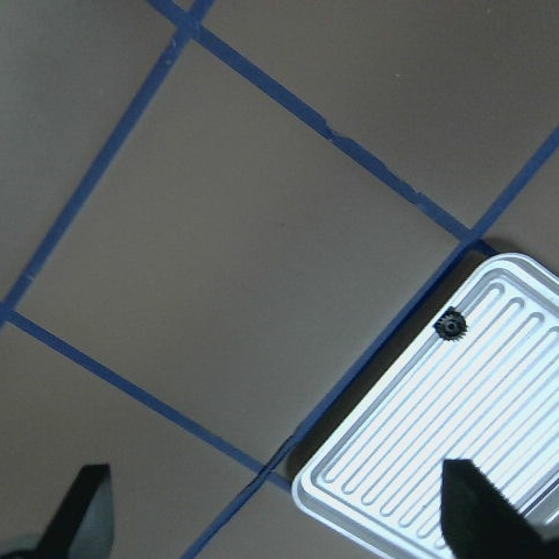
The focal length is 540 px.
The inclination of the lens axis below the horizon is 72 deg.
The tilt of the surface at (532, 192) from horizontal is 0 deg.
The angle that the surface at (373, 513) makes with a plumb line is 84 deg.
